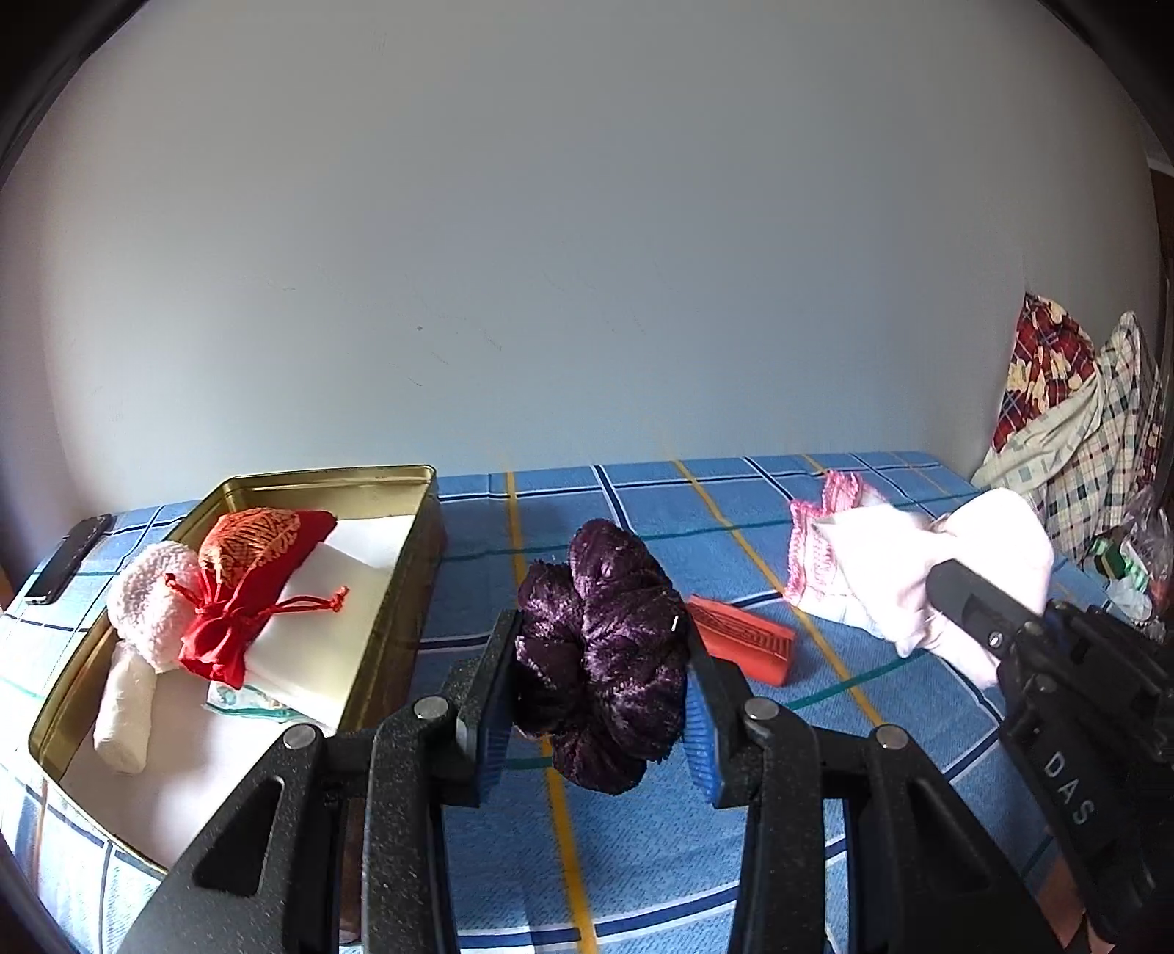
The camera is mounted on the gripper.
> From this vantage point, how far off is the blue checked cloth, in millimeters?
130 millimetres
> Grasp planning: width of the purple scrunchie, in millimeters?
39 millimetres
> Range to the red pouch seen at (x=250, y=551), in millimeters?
174 millimetres
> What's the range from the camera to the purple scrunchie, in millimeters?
97 millimetres
